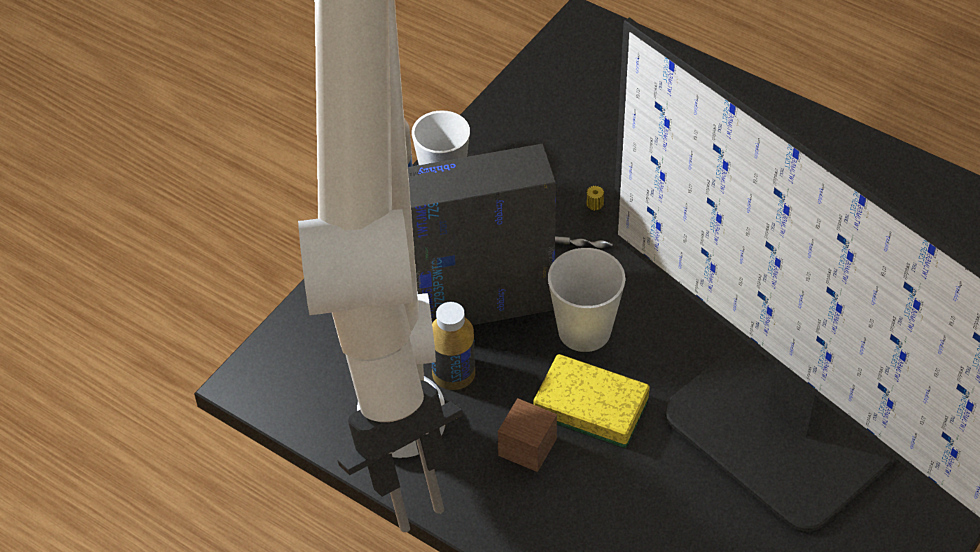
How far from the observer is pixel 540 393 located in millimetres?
1956

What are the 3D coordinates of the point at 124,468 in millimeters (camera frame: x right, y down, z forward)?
(-541, 284, 2657)

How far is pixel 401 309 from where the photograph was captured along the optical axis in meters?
1.366

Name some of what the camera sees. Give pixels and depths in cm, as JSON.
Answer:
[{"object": "box", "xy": [485, 232], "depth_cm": 193.1}, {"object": "gear", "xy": [595, 197], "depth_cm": 214.2}]

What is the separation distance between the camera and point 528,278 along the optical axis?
6.587 ft

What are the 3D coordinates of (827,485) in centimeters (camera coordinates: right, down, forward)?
(35.6, 22.1, 189.8)

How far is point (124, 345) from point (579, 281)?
3.375 feet

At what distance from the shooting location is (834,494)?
189.0cm

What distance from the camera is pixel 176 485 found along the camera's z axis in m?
2.637

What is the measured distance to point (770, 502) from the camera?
188.6 centimetres

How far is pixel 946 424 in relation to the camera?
1703mm

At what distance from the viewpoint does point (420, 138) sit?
2.139 metres

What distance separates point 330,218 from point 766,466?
2.474 ft

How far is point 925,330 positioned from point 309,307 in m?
0.619

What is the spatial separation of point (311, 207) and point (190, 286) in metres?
0.247

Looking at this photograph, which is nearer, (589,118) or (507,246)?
(507,246)

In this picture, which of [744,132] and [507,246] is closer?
[744,132]

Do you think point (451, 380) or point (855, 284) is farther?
point (451, 380)
